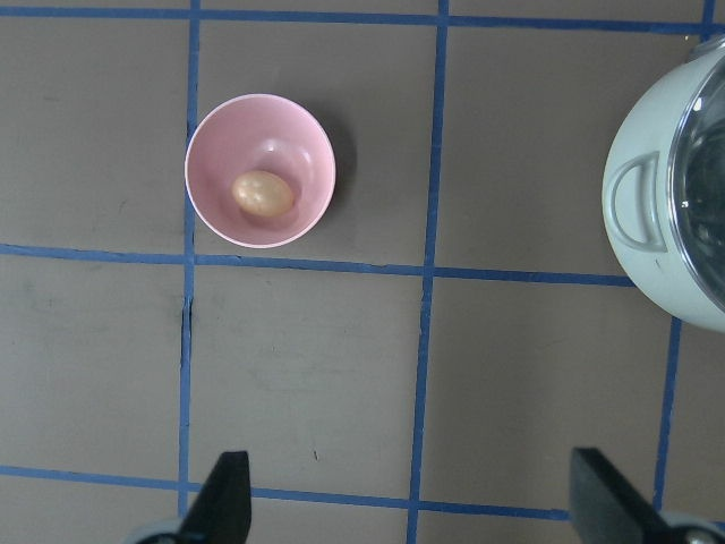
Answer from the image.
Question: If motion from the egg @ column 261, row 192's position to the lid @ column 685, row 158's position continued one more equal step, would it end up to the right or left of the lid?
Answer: right

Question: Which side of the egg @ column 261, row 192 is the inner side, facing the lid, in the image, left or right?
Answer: right

